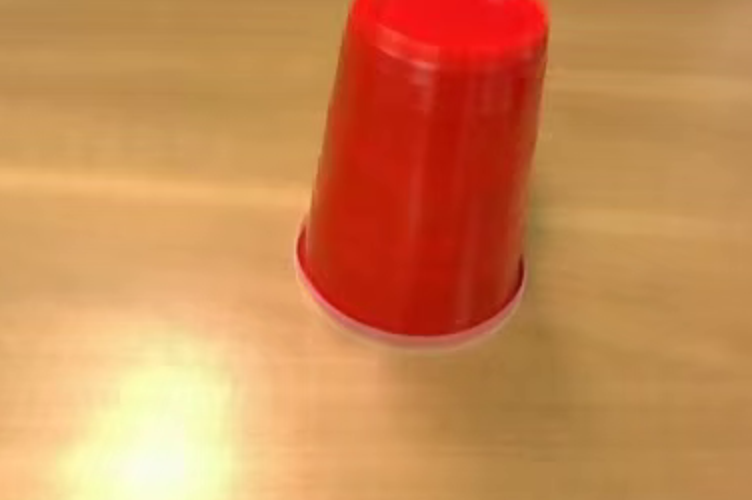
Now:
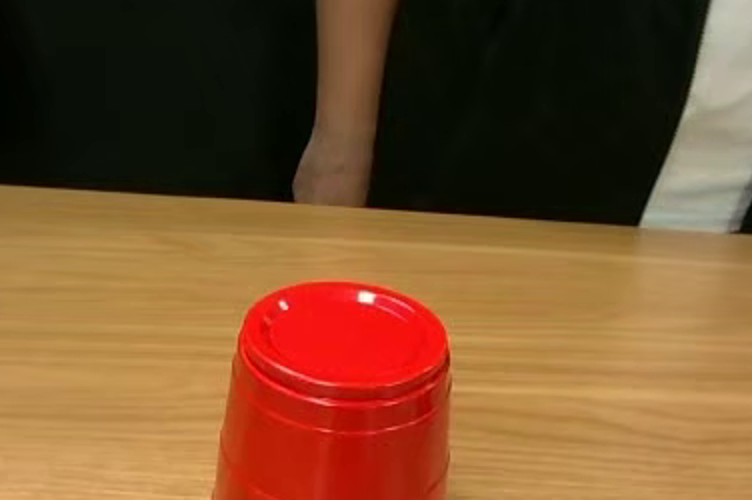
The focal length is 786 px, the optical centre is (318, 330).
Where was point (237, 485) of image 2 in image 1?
[343, 148]
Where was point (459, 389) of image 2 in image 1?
[552, 69]
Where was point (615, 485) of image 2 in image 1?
[692, 170]
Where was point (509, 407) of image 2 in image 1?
[597, 94]
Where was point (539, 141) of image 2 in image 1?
out of view
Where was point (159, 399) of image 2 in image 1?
[255, 80]
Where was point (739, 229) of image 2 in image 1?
out of view
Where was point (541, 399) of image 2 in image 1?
[630, 86]
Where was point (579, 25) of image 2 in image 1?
out of view
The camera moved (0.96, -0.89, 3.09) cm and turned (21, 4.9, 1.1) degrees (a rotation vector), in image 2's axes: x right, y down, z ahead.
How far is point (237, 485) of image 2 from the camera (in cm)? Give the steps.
In image 1: (343, 148)
Lens distortion: small
Without the rotation = (343, 148) rotated by (-21, -4.9, -1.1) degrees = (274, 440)
Disparity in y = 440 − 485 = -45 px
Pixels from centre = 440 − 330 = 110 px
Depth = (focal length × move down − pixels from centre × move ahead) ÷ disparity = (786 × (-0.89) − 110 × 3.09) ÷ (-45) = (-699.54 − 339.9) ÷ (-45) = -1039.44 ÷ (-45) = 23.1 cm
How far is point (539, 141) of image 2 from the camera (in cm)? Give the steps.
In image 1: out of view, so can't triangulate
Depth ≈ 62.0 cm
